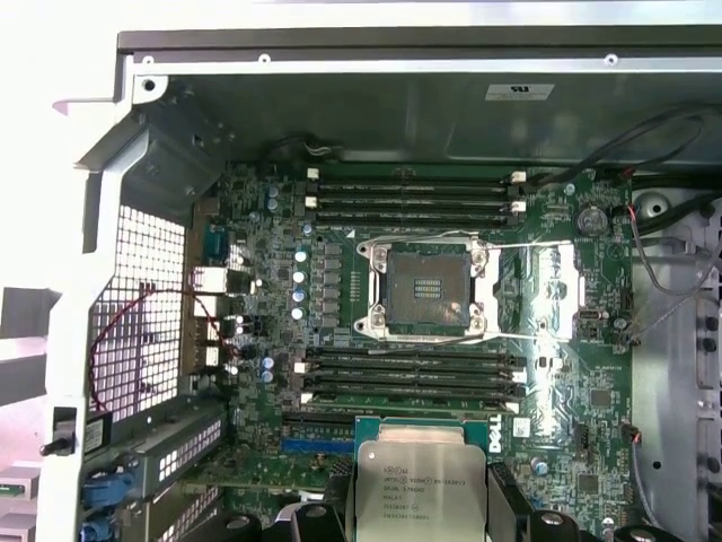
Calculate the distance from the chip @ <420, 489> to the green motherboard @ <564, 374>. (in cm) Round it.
21 centimetres.
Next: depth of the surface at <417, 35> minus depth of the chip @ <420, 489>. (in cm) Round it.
3 centimetres.
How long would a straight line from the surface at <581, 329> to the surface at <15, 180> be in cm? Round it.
46 centimetres.
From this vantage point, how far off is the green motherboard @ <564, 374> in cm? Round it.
31 centimetres.
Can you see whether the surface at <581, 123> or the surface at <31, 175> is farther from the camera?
The surface at <31, 175>.
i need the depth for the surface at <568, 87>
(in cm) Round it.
19 centimetres.
